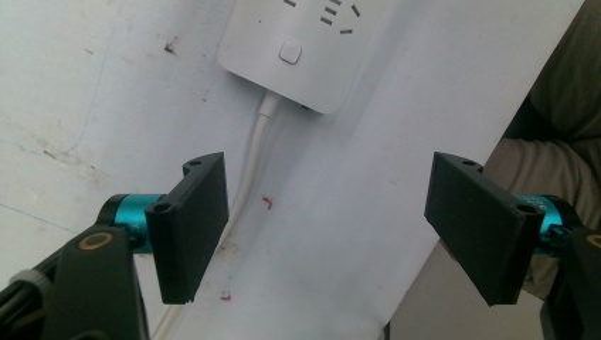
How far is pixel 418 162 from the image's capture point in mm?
246

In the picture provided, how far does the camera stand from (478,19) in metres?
0.222

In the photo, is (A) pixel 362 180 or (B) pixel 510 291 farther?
(A) pixel 362 180

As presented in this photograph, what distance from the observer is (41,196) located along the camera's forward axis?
9.67 inches

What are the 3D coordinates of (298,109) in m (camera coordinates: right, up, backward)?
(-0.002, 0.046, -0.235)

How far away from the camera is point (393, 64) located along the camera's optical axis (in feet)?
0.748

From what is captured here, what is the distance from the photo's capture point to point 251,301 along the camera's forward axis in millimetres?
272

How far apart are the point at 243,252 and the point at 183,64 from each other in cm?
15.7

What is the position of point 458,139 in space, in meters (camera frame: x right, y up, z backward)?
(0.125, 0.024, -0.242)

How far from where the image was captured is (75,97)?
228mm

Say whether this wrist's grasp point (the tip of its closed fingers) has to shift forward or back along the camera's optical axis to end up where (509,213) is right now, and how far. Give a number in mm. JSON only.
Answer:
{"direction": "back", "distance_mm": 41}

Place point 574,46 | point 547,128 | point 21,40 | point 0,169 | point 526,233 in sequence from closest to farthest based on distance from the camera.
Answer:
point 526,233, point 21,40, point 0,169, point 574,46, point 547,128

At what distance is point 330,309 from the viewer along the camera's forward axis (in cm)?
27.6

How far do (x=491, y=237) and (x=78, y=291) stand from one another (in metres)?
0.092

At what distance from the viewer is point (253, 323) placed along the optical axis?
0.912ft

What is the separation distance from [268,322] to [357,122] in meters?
0.194

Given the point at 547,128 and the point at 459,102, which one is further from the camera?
the point at 547,128

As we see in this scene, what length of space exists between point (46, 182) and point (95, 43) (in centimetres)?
11.7

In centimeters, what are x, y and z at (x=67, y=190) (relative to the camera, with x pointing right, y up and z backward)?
(-18.8, -1.6, -24.5)

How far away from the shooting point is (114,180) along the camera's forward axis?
0.801 feet

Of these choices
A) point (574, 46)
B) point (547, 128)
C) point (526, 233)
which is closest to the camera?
point (526, 233)

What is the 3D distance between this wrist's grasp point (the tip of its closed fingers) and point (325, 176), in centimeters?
13.4

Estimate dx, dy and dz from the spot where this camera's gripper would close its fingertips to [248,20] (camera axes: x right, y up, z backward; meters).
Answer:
(-0.042, 0.101, -0.079)

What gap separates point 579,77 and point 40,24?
0.553 metres

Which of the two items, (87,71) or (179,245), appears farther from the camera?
(87,71)

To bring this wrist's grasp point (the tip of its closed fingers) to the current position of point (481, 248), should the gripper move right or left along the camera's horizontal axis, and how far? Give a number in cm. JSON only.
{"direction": "right", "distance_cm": 3.9}

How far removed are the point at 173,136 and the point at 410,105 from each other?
0.183 m
